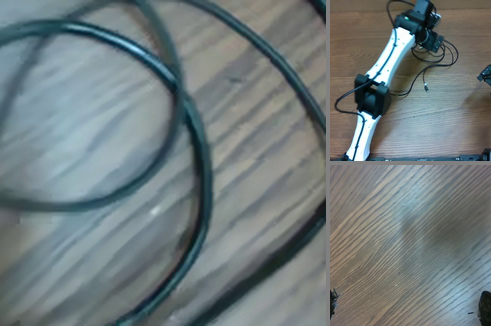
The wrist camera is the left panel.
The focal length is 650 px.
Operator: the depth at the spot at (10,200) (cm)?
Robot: Roughly 22.5 cm from the viewpoint.
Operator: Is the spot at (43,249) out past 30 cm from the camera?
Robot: nope
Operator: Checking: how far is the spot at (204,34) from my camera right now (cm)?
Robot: I'd estimate 24.5 cm.
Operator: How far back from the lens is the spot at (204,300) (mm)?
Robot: I'd estimate 242 mm.
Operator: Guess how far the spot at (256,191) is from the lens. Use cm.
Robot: I'd say 24.8 cm.
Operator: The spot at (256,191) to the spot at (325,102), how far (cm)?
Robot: About 4.3 cm apart.
